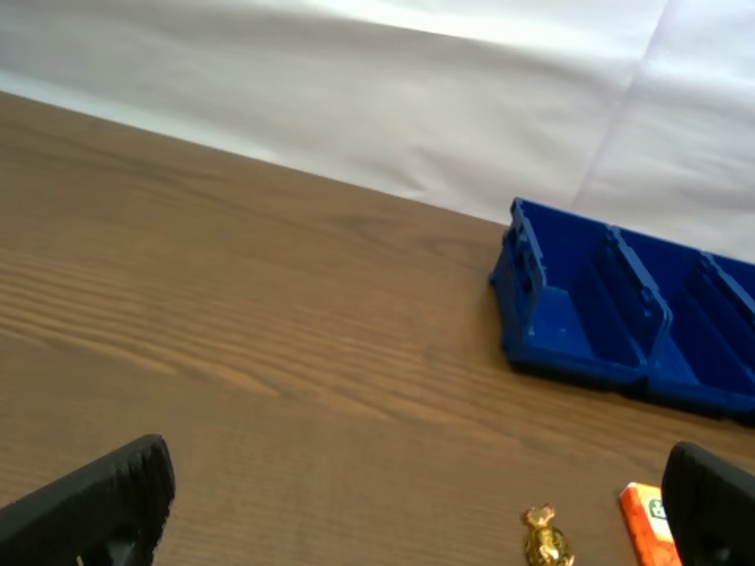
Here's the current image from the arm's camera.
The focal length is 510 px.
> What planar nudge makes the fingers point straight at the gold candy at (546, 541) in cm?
6.6 right, 16.5 down
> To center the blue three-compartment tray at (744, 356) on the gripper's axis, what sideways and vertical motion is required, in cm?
25.0 right, 15.7 down
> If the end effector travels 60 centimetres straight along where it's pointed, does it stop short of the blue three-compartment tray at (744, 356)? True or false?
false
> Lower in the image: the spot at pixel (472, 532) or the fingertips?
the spot at pixel (472, 532)
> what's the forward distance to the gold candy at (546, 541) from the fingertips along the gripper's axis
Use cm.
11.1
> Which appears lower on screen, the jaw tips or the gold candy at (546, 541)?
the gold candy at (546, 541)
